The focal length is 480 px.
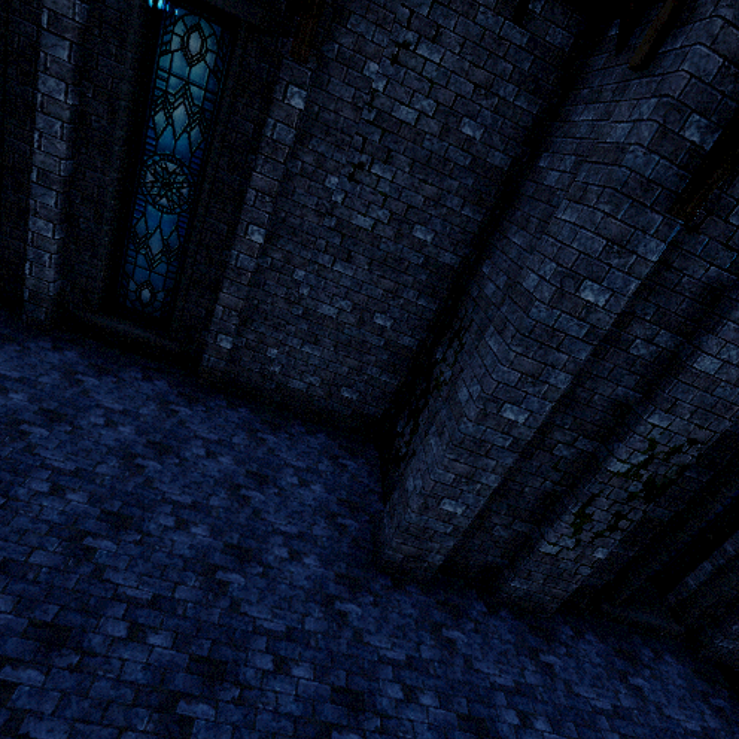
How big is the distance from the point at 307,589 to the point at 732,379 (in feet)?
17.8

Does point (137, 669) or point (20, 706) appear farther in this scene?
point (137, 669)

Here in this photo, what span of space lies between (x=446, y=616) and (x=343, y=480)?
267cm

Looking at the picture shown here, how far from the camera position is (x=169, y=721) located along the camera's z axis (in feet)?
12.8

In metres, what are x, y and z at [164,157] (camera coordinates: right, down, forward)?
(-3.19, -3.24, 7.55)

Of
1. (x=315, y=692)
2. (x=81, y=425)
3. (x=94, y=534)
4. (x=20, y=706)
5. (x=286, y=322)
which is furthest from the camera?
(x=286, y=322)

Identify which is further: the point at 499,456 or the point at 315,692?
the point at 499,456

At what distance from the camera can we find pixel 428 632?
19.4ft

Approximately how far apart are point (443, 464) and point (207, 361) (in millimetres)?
4877

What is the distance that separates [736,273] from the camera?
5159 millimetres

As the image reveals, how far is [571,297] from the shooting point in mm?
4879

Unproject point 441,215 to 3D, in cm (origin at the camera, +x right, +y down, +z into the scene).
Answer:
(111, -236, 769)

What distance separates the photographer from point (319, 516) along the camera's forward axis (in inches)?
274

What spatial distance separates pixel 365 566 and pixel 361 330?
3967mm

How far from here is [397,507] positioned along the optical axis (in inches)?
257

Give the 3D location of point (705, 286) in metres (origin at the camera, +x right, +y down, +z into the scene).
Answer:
(3.50, -0.83, 5.20)

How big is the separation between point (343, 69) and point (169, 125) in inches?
108

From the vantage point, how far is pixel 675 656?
7.48m

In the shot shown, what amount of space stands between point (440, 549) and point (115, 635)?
396cm

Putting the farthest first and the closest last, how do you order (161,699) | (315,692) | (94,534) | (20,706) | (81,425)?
(81,425) → (94,534) → (315,692) → (161,699) → (20,706)

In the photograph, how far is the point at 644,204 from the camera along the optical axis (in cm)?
454

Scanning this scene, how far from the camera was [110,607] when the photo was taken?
15.0ft

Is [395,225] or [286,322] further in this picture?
[286,322]
